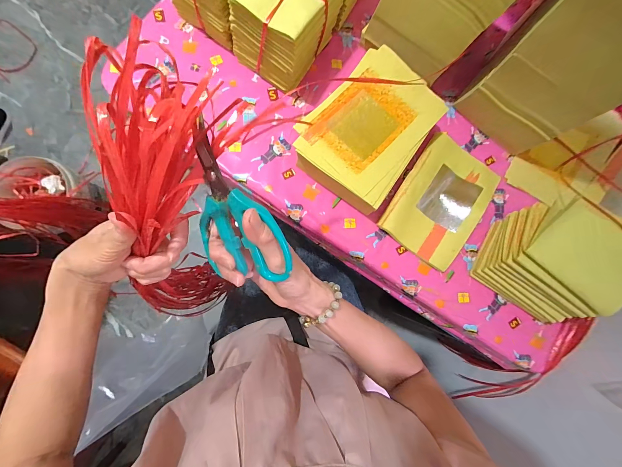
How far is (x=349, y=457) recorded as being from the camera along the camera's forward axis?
215 mm

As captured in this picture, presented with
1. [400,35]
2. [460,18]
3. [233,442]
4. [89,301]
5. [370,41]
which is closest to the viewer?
[233,442]

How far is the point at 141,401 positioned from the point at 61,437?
1.345ft

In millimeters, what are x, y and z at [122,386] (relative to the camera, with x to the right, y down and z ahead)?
(-411, 334, 609)

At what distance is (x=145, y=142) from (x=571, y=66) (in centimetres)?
50.2

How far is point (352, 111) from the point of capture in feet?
1.538

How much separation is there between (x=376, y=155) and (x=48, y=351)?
0.482 m

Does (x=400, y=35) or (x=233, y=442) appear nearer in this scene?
(x=233, y=442)

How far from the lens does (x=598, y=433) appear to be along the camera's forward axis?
409mm

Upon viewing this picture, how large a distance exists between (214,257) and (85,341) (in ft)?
0.605

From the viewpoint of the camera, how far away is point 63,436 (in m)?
0.288

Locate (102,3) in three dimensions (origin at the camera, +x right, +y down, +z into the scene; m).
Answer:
(-0.951, -1.049, 1.274)

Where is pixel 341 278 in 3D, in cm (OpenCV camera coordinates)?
(7.4, 11.0, 68.3)

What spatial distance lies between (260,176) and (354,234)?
0.654 feet

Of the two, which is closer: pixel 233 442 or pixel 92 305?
pixel 233 442

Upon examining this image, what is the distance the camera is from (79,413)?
31.1 cm

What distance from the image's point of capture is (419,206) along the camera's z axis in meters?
0.525

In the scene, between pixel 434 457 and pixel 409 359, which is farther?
pixel 409 359

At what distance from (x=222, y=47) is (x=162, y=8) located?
0.125 m

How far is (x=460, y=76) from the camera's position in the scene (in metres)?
0.670

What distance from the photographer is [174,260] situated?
264mm

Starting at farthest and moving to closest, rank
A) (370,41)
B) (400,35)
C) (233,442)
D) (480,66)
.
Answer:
(480,66) → (370,41) → (400,35) → (233,442)

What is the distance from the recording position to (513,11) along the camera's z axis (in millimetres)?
611
